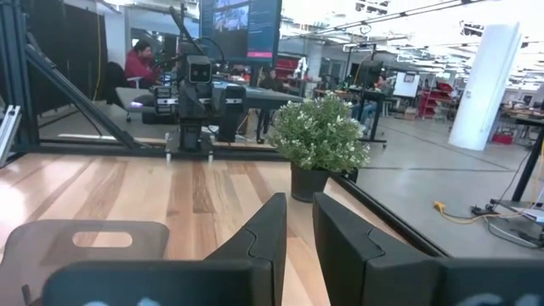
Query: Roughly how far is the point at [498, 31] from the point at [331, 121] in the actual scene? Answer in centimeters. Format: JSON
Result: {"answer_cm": 574.0}
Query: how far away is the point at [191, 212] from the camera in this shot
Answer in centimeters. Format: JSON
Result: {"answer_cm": 47.7}
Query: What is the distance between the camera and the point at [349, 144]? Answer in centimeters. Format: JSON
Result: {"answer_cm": 50.1}
